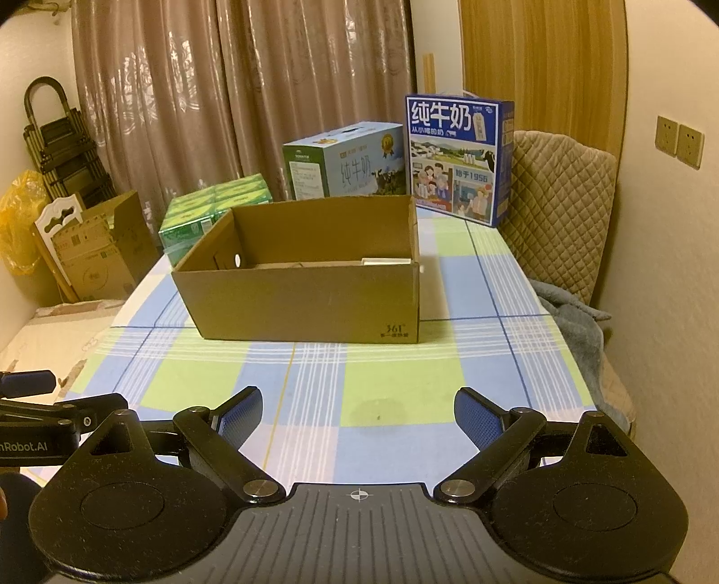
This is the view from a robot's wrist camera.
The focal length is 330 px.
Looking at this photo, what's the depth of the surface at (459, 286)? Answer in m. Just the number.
0.537
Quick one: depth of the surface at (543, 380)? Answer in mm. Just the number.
372
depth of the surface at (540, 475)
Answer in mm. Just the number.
55
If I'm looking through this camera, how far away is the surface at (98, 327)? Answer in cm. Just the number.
99.8
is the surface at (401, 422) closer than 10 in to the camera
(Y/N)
N
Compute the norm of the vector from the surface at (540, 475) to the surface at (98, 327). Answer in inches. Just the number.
55.1
